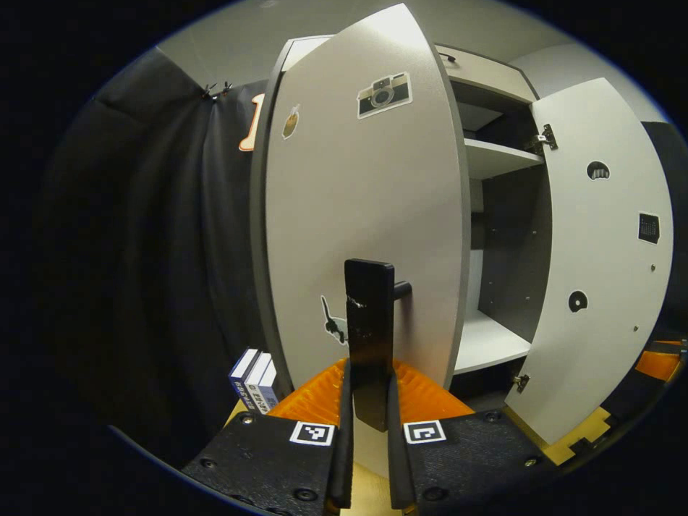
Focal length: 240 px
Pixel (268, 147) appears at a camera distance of 268 millimeters.
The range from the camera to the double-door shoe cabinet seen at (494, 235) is 509 millimeters.
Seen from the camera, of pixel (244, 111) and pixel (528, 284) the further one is pixel (244, 111).
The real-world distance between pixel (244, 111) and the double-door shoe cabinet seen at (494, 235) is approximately 977 millimeters.
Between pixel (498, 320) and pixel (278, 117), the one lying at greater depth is pixel (498, 320).
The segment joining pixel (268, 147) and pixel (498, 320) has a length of 653 millimeters.
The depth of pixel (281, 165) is 234 millimeters.
